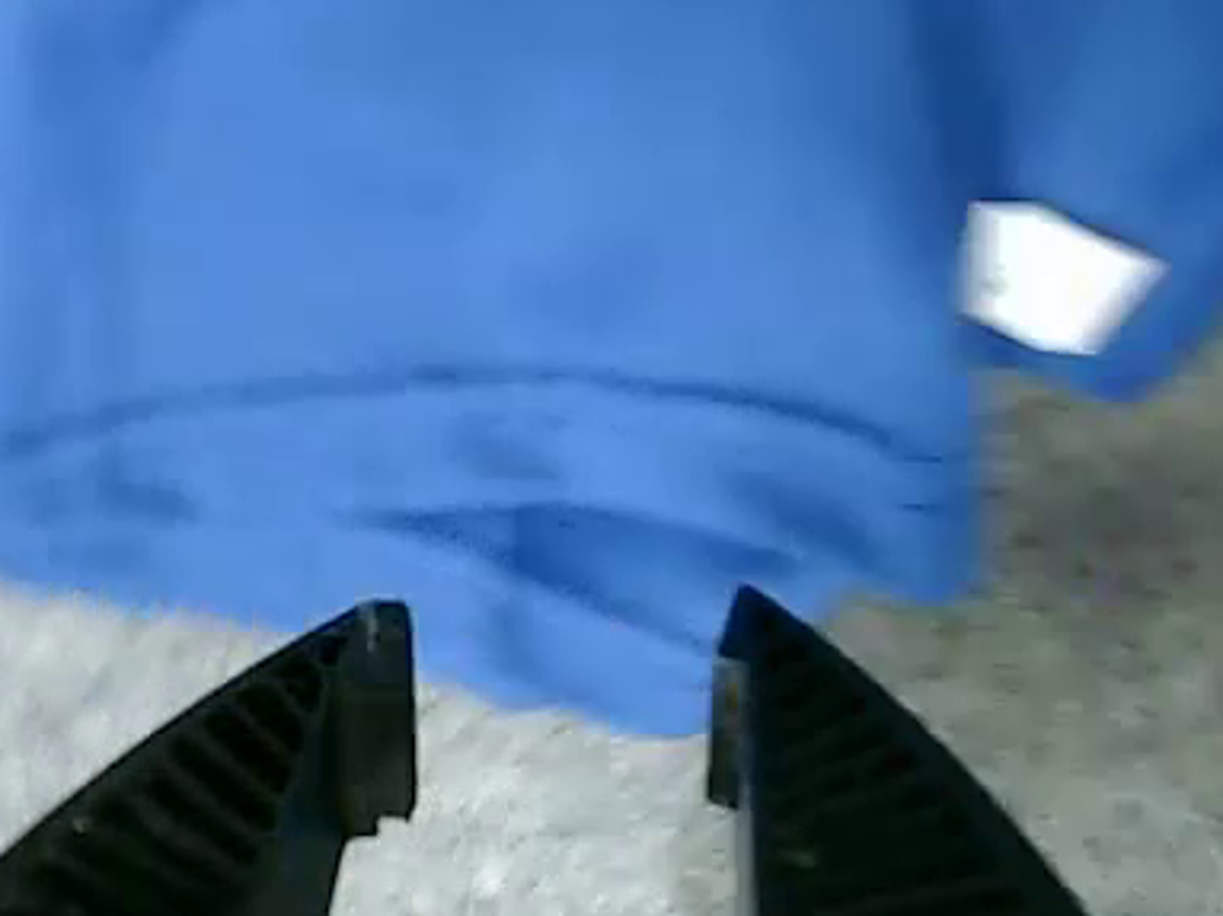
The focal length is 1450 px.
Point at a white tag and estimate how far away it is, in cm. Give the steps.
Pixel: (1052, 276)
Edges: (964, 243), (1124, 317)
Size in the image = √((1124 - 964)² + (317 - 243)²) = 176 px
Real size ≈ 2.5 cm
Distance = focal length · real size / size in the image = 1450 · 2.5 / 176 = 20.6 cm
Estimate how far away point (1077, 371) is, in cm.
20.2
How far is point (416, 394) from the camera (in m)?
0.206
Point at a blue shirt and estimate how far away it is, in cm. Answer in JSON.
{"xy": [416, 237], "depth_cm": 19.8}
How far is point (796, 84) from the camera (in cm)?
18.9
